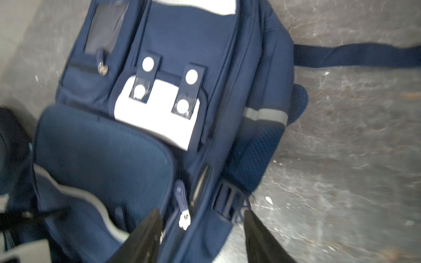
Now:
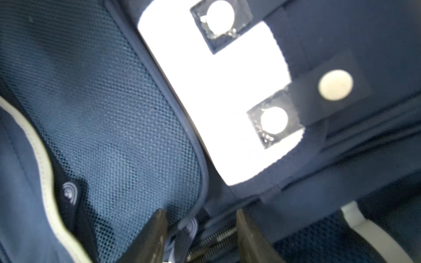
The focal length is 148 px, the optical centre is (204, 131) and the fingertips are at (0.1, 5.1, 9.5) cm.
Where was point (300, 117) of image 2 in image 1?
[191, 96]
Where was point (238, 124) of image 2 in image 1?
[172, 119]
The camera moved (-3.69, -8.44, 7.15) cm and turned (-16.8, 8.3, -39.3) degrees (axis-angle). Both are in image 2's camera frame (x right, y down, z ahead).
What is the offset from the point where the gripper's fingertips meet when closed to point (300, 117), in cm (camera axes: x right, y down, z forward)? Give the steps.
In image 1: (191, 96)
Lens distortion: small
Corrected for the turn = (191, 96) rotated by (16.8, -8.3, 39.3) degrees = (212, 40)
Shift in x = 212 - 300 = -88 px
Pixels from centre = 212 - 204 = 8 px
Depth = (focal length × move right - pixels from centre × move ahead) / shift = (148 × (-3.69) - 8 × 7.15) / (-88) = (-546.12 - 57.2) / (-88) = -603.32 / (-88) = 6.9 cm
Right of the camera = (x - centre x) × depth / focal length = (300 - 204) × 6.9 / 148 = 4.5 cm
Down from the camera = (y - centre y) × depth / focal length = (117 - 131) × 6.9 / 148 = -0.7 cm
From the fingertips = (right, down, depth) - fingertips = (4.5, -0.7, 6.9) - (0.1, 5.1, 9.5) = (4.4, -5.8, -2.6) cm
Between the fingers? no
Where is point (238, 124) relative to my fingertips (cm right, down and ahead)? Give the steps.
In image 1: (172, 119)
Lens distortion: small
Corrected for the turn = (172, 119) rotated by (16.8, -8.3, 39.3) degrees = (179, 47)
Shift in y = 47 - 124 = -77 px
Pixels from centre = 47 - 131 = -84 px
Depth = (focal length × move down - pixels from centre × move ahead) / shift = (148 × (-8.44) - (-84) × 7.15) / (-77) = (-1249.12 - (-600.6)) / (-77) = -648.52 / (-77) = 8.4 cm
Right of the camera = (x - centre x) × depth / focal length = (238 - 204) × 8.4 / 148 = 1.9 cm
Down from the camera = (y - centre y) × depth / focal length = (124 - 131) × 8.4 / 148 = -0.4 cm
From the fingertips = (right, down, depth) - fingertips = (1.9, -0.4, 8.4) - (0.1, 5.1, 9.5) = (1.8, -5.5, -1.1) cm
Between the fingers? no
